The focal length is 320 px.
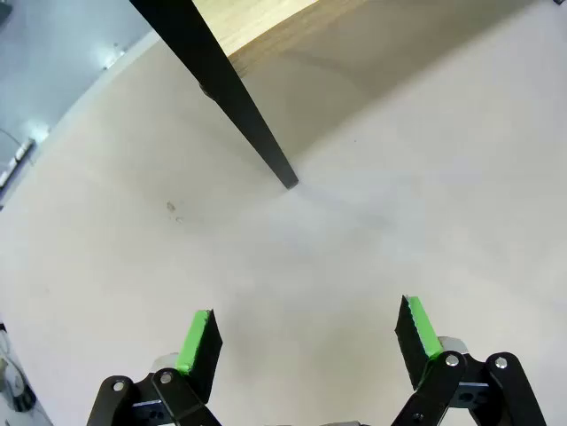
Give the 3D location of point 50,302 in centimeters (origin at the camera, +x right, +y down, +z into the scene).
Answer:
(-24.4, 8.9, 26.6)

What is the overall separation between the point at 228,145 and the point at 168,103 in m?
0.077

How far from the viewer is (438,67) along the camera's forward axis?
0.235m

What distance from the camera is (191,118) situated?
0.262 metres

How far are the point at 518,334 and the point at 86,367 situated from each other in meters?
0.397

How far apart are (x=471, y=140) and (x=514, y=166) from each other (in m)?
0.045

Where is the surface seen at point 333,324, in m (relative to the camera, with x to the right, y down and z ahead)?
(0.037, 0.079, 0.226)

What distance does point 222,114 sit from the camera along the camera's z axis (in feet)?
0.844

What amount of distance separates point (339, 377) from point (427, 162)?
177 mm

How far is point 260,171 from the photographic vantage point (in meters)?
0.247

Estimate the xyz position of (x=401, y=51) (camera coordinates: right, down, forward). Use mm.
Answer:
(104, -146, 242)

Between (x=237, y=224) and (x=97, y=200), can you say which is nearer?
(x=237, y=224)

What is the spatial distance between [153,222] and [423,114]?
0.787 feet

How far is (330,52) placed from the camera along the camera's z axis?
251 mm

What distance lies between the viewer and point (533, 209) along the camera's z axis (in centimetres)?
21.0

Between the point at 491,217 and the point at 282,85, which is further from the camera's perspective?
the point at 282,85

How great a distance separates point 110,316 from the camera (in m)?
0.253

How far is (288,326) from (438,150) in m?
0.179

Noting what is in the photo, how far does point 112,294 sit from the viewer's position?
25.5 centimetres

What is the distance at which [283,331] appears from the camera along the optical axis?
231 millimetres

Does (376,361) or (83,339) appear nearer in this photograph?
(376,361)
